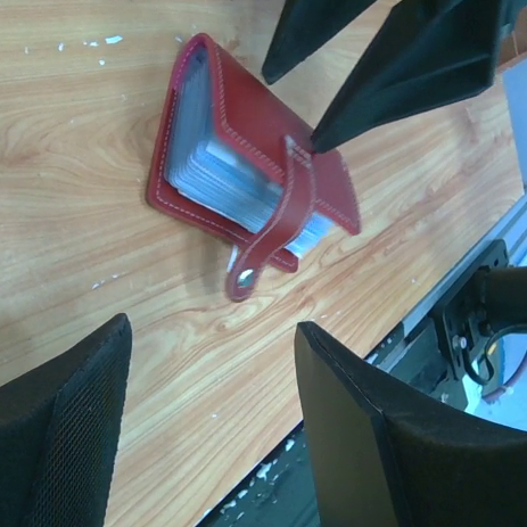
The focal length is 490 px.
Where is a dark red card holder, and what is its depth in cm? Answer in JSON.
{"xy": [263, 131], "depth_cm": 20.7}
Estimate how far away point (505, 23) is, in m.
0.197
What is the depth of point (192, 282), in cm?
22.8
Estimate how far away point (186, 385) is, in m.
0.221
